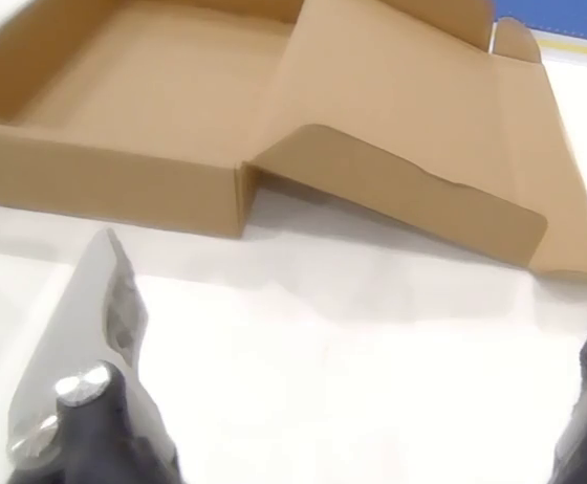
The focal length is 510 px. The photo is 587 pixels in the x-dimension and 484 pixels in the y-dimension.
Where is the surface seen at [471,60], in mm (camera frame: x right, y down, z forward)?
(179, -188, 494)

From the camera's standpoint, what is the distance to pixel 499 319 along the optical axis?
31.4 cm

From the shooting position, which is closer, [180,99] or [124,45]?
[180,99]

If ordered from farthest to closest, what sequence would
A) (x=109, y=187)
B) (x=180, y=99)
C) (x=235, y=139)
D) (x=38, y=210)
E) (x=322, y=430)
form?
(x=180, y=99) → (x=235, y=139) → (x=38, y=210) → (x=109, y=187) → (x=322, y=430)

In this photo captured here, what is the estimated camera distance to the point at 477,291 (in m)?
0.328

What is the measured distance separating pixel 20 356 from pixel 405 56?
369 mm

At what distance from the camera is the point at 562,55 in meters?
2.167

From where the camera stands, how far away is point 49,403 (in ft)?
0.295

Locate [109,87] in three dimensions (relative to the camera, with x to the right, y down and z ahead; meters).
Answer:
(-0.161, -0.134, 0.463)

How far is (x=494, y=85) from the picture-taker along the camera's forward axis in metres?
0.478

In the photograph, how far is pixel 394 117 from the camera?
37.9 centimetres

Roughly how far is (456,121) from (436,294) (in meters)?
0.165

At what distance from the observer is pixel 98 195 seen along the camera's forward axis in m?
0.344

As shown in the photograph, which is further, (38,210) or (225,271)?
(38,210)

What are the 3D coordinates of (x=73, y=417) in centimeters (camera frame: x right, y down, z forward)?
(-3.3, 2.7, 8.4)

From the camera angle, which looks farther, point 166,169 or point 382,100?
point 382,100

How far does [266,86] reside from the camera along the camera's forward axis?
47.3cm

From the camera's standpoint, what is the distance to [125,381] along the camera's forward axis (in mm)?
90

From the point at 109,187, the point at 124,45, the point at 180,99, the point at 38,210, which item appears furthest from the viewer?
the point at 124,45

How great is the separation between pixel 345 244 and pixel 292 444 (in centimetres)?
13.6

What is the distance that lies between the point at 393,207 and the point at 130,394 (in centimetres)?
24.5

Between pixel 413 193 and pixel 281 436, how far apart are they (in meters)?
0.153

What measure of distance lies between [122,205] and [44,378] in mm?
267
